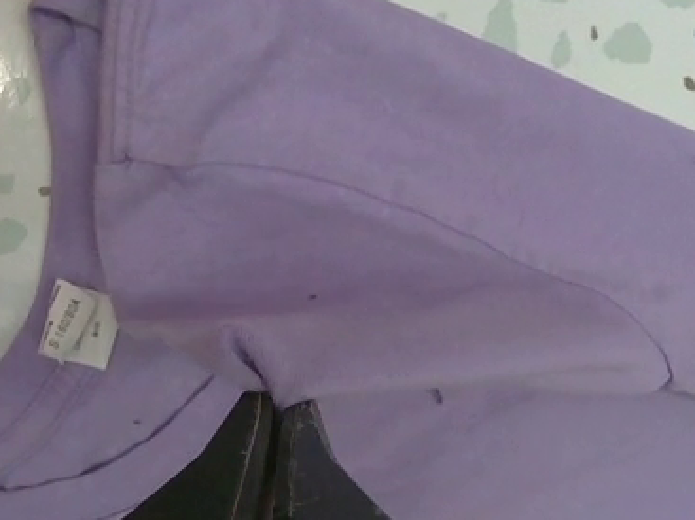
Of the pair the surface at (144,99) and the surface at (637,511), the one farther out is the surface at (637,511).
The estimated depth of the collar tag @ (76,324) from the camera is 9.4 inches.
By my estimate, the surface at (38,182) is 9.1 inches from the camera.
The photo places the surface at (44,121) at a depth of 9.1 inches.
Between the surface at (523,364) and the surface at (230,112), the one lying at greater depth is the surface at (523,364).
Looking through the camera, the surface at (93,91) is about 9.1 inches away.
